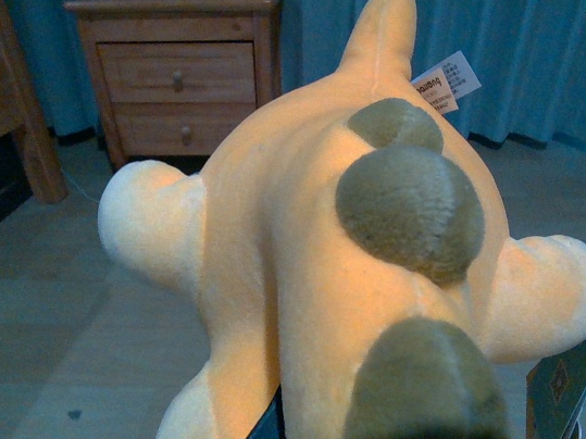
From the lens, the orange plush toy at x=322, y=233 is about 7.1 centimeters away.
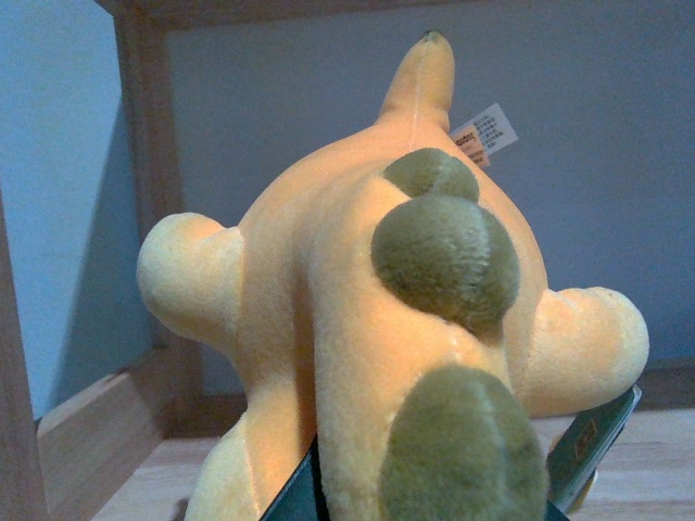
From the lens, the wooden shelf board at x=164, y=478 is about 32.2 centimeters away.
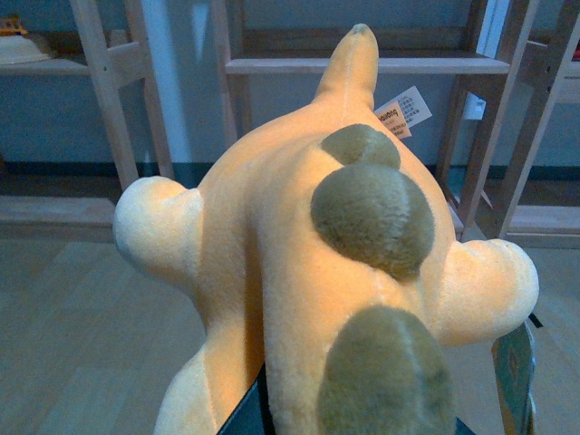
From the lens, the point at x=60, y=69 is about 88.2 centimeters away.
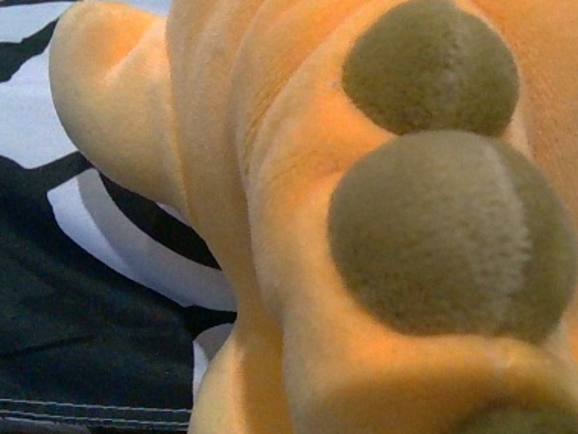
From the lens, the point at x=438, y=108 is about 6.1 centimeters away.
